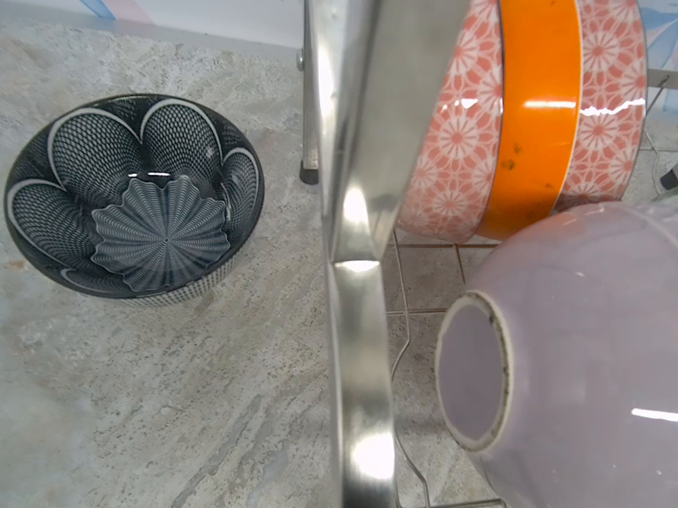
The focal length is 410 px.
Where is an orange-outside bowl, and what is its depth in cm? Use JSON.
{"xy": [538, 99], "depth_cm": 14.6}
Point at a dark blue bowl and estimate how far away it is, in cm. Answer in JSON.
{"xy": [137, 198], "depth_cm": 23.9}
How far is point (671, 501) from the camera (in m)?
0.102
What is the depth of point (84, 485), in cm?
19.4
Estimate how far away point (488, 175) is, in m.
0.158
